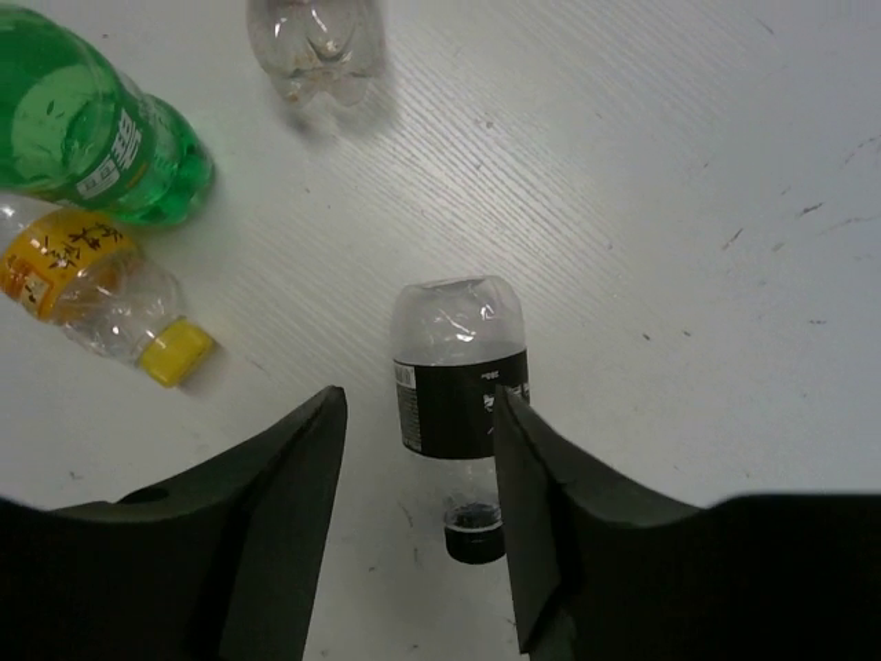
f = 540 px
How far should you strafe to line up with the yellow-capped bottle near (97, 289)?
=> left by 15.4 centimetres
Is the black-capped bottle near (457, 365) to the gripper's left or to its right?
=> right
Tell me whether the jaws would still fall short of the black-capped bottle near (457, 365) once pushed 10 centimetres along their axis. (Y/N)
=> N
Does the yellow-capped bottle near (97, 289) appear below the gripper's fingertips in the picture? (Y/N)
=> N
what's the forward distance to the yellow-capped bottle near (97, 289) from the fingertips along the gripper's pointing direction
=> 9.1 centimetres
